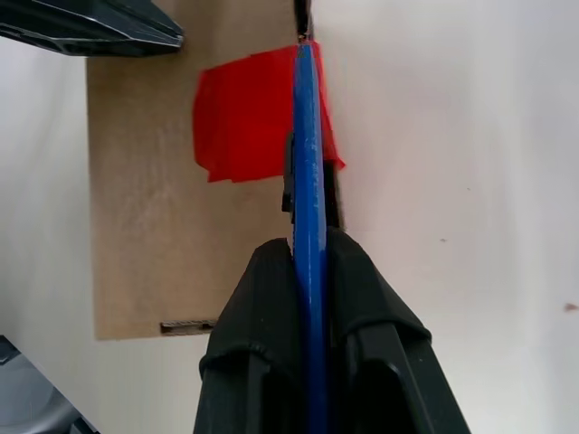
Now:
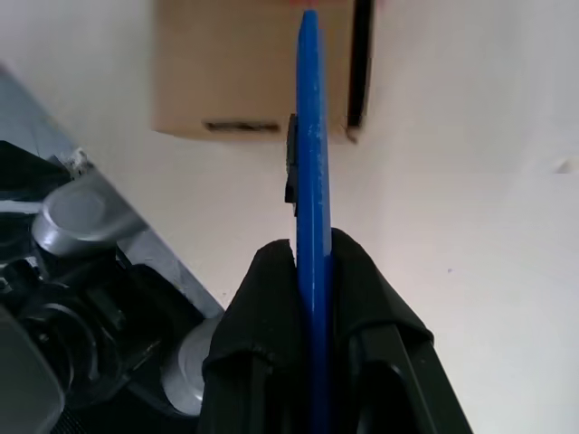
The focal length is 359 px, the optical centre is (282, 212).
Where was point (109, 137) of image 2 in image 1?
[46, 315]
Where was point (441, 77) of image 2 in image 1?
[421, 209]
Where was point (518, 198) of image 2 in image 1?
[547, 335]
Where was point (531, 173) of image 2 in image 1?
[552, 303]
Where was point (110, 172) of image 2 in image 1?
[46, 358]
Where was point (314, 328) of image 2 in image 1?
on the gripper
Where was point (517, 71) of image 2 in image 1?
[500, 194]
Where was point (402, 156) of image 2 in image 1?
hidden
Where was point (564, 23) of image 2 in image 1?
[532, 144]
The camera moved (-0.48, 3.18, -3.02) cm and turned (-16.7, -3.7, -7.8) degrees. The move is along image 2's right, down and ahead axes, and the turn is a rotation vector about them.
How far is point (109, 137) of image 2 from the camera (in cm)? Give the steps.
In image 1: (46, 315)
Lens distortion: small
With the camera's turn undone = (46, 315) rotated by (16.7, 3.7, 7.8) degrees = (79, 177)
Disparity in y = 177 - 137 = 40 px
Pixels from centre = 177 - 212 = -35 px
Depth = (focal length * move down - pixels from centre * move ahead) / disparity = (359 * 3.18 - (-35) * (-3.02)) / 40 = (1141.62 - 105.7) / 40 = 1035.92 / 40 = 25.9 cm
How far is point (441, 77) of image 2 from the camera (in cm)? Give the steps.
In image 1: (421, 209)
Lens distortion: small
With the camera's turn undone = (421, 209) rotated by (16.7, 3.7, 7.8) degrees = (461, 122)
Disparity in y = 122 - 77 = 45 px
Pixels from centre = 122 - 212 = -90 px
Depth = (focal length * move down - pixels from centre * move ahead) / disparity = (359 * 3.18 - (-90) * (-3.02)) / 45 = (1141.62 - 271.8) / 45 = 869.82 / 45 = 19.3 cm
